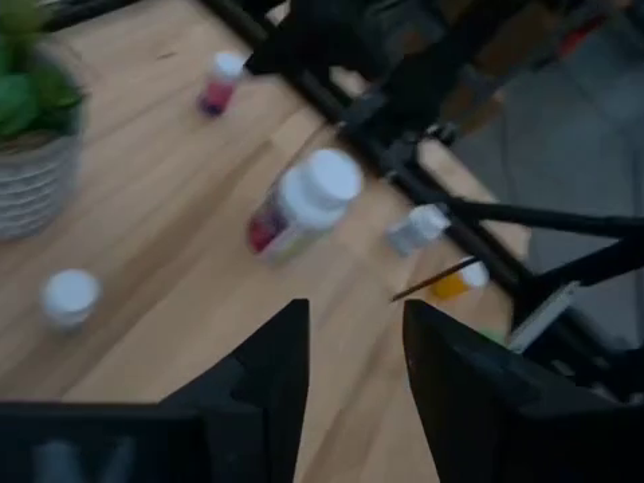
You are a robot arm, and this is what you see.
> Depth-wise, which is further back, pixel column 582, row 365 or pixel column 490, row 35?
Pixel column 582, row 365
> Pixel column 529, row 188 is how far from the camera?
2988 mm
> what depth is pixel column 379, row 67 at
258 mm
